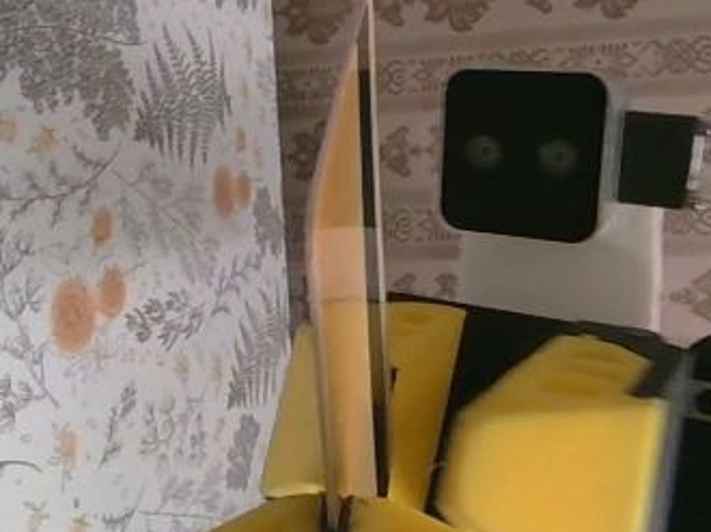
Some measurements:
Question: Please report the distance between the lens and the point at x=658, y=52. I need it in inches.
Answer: Estimated at 28.7 inches.

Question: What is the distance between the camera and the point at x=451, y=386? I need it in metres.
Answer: Its depth is about 0.180 metres.

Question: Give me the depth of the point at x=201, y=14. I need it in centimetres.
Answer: Looks like 58.8 centimetres.

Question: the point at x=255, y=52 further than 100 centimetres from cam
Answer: No.

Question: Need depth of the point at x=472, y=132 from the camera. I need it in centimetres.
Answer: Depth: 20.6 centimetres.

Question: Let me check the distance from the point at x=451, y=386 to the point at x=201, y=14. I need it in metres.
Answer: About 0.476 metres apart.

